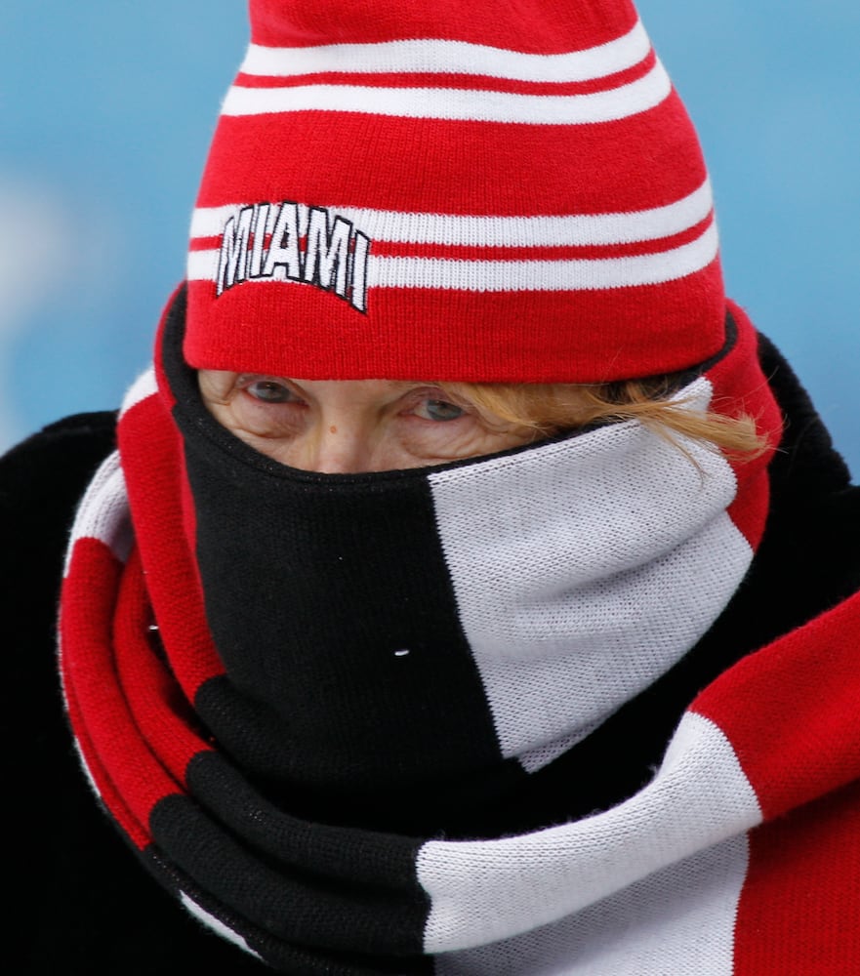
The z-distance from the camera to the embroidered logo is 79 cm.
